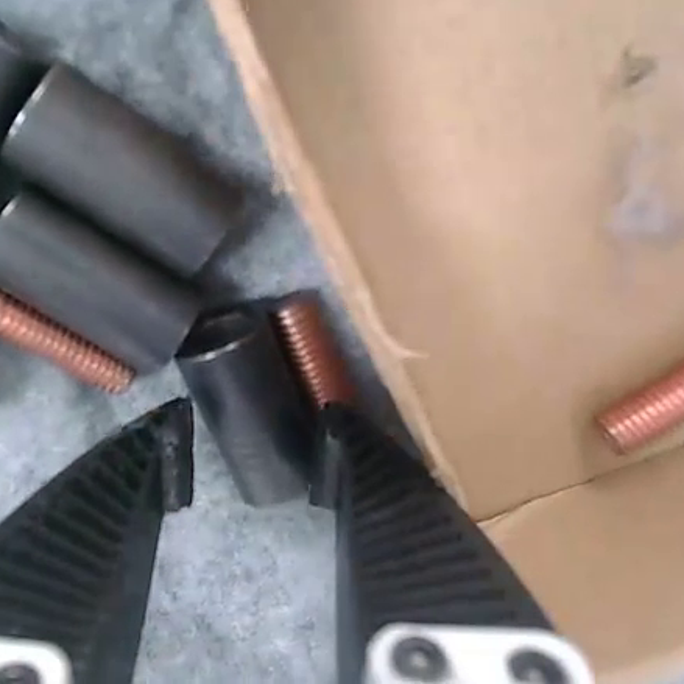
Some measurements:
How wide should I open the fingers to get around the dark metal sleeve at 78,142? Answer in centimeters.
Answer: 2.0 centimeters.
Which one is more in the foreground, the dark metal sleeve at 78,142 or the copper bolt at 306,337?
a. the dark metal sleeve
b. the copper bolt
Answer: a
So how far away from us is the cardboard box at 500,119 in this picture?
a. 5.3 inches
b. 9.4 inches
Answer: a
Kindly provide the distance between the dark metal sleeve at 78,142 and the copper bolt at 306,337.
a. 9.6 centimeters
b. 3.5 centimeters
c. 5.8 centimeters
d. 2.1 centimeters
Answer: c
